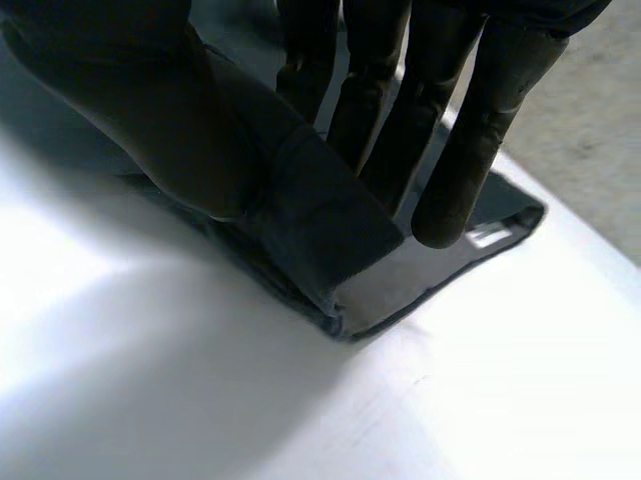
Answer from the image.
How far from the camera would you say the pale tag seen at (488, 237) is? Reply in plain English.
That's 13.7 inches.
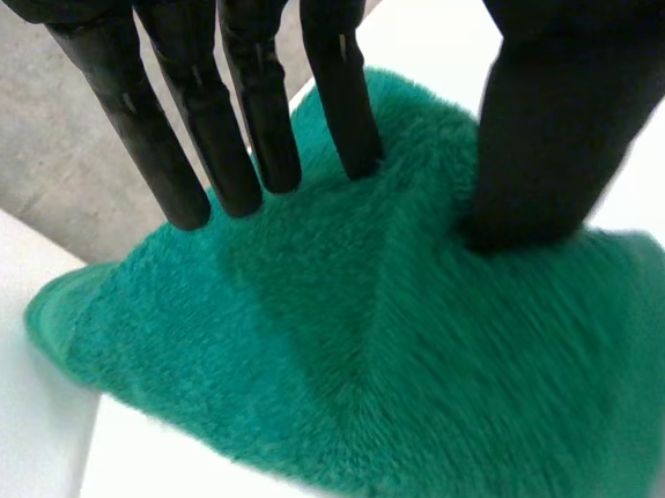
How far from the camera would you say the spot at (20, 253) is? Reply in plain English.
That's 17.2 inches.
